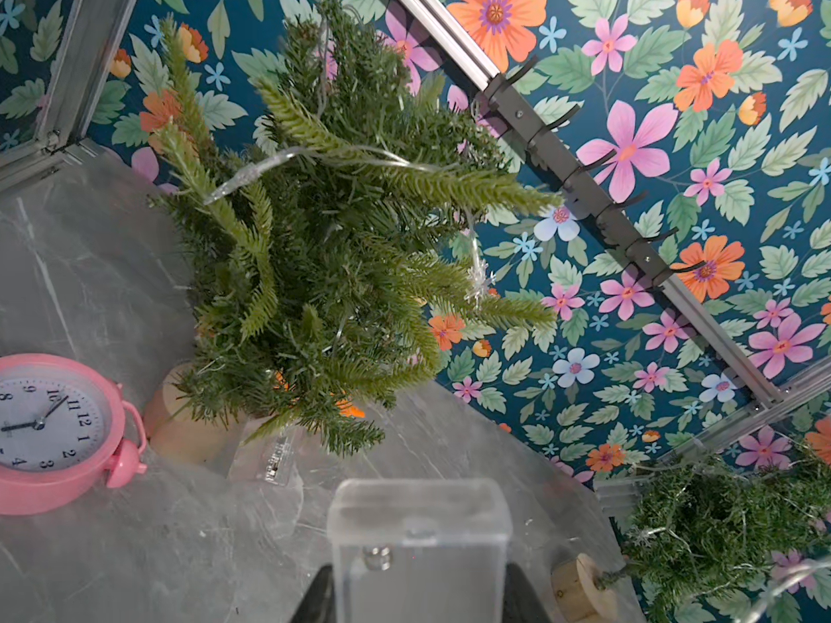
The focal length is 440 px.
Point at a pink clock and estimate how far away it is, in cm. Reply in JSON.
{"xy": [31, 419], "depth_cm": 31.8}
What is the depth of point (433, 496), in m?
0.089
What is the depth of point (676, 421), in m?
0.946
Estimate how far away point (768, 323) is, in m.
0.798
